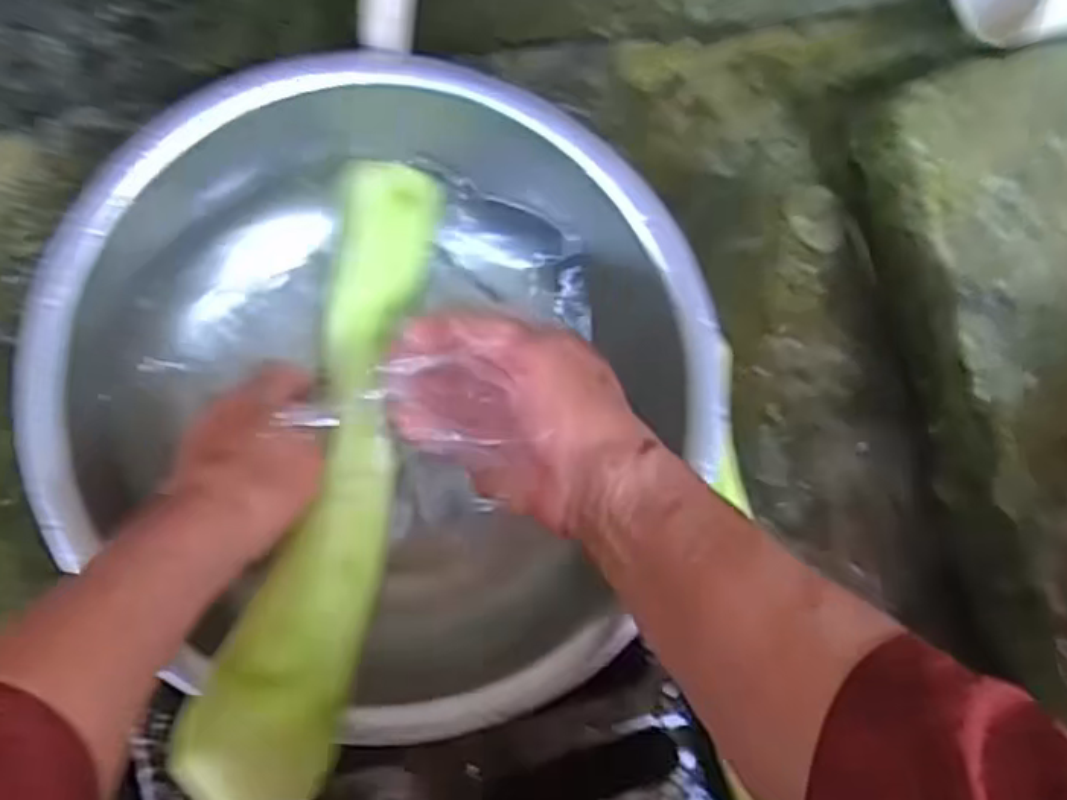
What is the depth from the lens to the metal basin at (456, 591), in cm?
47.3
